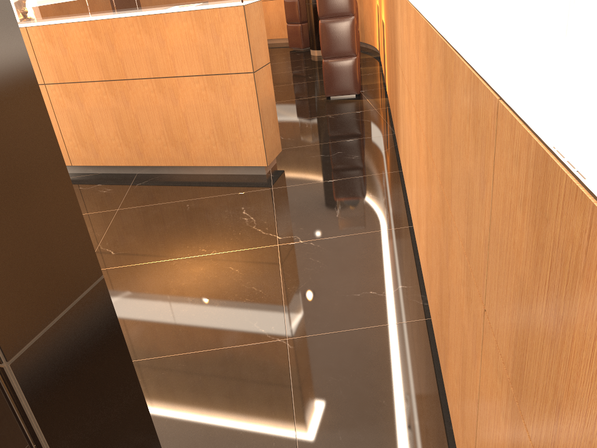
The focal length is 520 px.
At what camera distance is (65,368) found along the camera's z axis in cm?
146

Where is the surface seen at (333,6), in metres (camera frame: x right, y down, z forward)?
(0.43, -2.68, 6.37)

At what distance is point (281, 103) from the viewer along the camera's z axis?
7.02 meters

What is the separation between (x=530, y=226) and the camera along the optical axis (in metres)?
0.86

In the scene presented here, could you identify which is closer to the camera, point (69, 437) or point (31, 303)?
point (31, 303)

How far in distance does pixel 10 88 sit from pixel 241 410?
1.61 m

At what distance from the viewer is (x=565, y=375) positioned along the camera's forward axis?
0.73 metres

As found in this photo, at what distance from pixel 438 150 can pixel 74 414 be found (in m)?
1.51

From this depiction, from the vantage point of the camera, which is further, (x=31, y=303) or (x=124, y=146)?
(x=124, y=146)

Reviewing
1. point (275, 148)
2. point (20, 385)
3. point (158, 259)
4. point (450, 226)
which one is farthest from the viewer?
point (275, 148)

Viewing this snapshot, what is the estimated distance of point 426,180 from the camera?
243 centimetres

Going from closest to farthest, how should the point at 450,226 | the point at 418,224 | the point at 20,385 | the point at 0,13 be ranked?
the point at 0,13
the point at 20,385
the point at 450,226
the point at 418,224

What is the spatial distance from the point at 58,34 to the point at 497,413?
4814 millimetres

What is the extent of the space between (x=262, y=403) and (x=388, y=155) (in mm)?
3088

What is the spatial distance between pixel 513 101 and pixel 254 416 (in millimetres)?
1776

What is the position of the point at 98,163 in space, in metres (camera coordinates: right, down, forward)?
(-2.00, -0.61, 5.18)

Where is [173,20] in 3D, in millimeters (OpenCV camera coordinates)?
(-1030, -1673, 4257)

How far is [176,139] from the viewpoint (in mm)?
4788

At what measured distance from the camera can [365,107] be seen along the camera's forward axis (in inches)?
251

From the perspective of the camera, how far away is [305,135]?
5652 mm

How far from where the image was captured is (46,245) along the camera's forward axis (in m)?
1.38

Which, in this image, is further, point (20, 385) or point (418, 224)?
point (418, 224)

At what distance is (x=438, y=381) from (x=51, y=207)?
1.74 m
